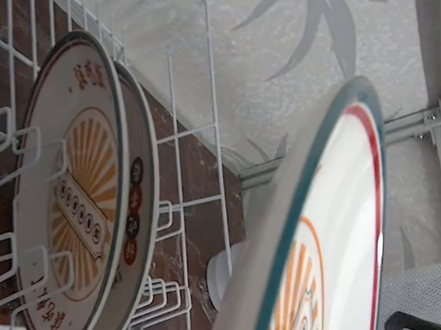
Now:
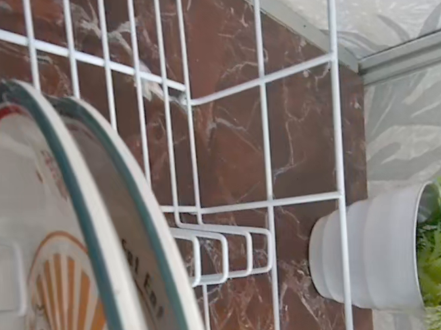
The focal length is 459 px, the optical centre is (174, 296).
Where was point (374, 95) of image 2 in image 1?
[249, 196]
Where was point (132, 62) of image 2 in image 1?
hidden
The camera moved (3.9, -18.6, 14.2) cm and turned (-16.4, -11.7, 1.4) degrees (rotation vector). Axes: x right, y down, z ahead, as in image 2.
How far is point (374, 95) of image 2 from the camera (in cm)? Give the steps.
In image 1: (249, 196)
Lens distortion: small, but non-square pixels can throw off triangulation
Estimated depth ~ 70.6 cm
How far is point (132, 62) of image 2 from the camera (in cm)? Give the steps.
In image 1: hidden, so can't triangulate
Estimated depth ~ 32.3 cm
